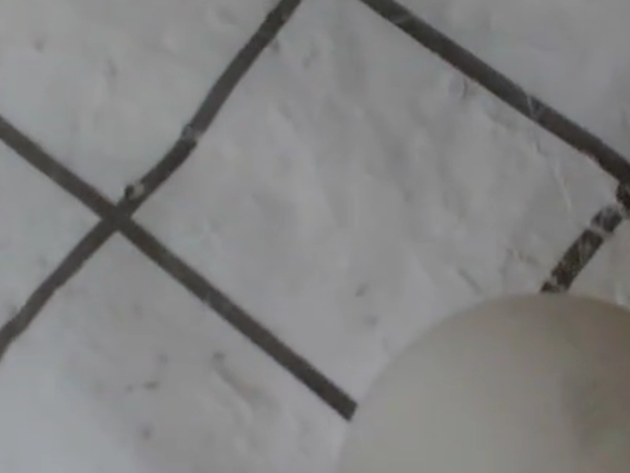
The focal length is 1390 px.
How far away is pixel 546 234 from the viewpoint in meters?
0.15

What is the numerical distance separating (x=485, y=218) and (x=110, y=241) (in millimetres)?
45

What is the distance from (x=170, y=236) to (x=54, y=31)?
0.03 metres

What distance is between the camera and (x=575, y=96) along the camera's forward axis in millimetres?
153

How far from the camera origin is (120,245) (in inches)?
6.58

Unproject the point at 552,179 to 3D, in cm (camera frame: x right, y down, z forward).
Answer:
(2.6, -0.6, 15.2)

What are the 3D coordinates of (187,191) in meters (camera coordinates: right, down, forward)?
(-0.015, -0.005, 0.166)

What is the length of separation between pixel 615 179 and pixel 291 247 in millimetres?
38

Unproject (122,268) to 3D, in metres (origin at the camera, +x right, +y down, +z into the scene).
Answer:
(-0.022, 0.004, 0.167)

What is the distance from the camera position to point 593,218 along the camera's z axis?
150 millimetres

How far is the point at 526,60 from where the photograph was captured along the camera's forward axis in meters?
0.16

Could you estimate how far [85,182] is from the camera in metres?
0.17

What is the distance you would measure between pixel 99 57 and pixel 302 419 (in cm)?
5.1

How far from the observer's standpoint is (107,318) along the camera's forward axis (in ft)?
0.55

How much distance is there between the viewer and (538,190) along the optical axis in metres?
0.15

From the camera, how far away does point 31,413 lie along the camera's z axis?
0.17 meters

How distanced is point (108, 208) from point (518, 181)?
0.05 metres

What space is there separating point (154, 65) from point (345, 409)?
0.05 metres
